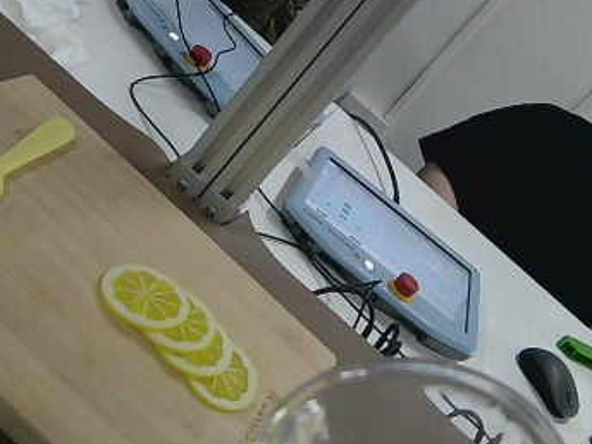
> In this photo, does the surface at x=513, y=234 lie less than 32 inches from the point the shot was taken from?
no
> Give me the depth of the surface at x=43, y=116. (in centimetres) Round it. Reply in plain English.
From the viewpoint of this photo, the surface at x=43, y=116 is 60 centimetres away.
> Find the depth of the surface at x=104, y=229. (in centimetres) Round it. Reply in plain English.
The depth of the surface at x=104, y=229 is 55 centimetres.
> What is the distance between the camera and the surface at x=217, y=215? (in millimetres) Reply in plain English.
In camera coordinates, the surface at x=217, y=215 has a depth of 664 millimetres.
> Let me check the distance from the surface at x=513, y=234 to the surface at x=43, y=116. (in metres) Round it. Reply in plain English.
The surface at x=513, y=234 and the surface at x=43, y=116 are 1.10 metres apart.
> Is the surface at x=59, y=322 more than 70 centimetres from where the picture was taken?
no
